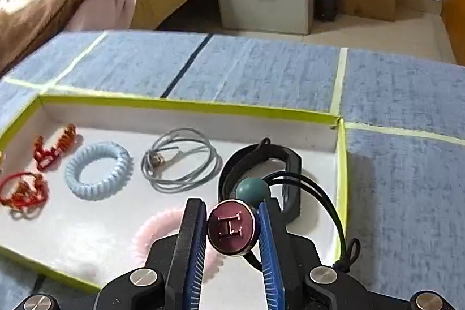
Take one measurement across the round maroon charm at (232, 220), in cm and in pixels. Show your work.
True size ~ 1.9 cm
Opposite edges: (232, 199), (232, 255)
Size in the image = 255 - 199 = 56 px
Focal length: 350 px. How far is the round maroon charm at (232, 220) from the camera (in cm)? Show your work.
Distance from the camera = focal length * true size / size in the image = 350 * 1.9 / 56 = 11.9 cm
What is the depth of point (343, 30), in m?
1.399
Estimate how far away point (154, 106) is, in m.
0.274
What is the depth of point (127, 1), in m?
0.925
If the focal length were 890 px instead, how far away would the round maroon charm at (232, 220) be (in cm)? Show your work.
Distance from the camera = focal length * true size / size in the image = 890 * 1.9 / 56 = 30.2 cm
